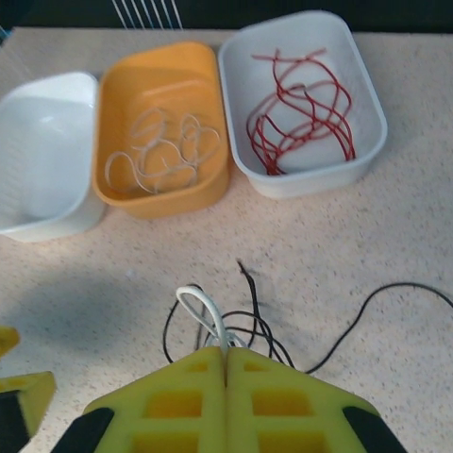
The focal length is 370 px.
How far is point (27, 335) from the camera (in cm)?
44.0
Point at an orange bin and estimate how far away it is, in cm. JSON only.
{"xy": [159, 96], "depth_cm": 55.1}
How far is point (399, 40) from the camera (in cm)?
50.5
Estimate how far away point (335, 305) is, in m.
0.378
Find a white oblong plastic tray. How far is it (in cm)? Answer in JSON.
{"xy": [300, 33], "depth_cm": 49.2}
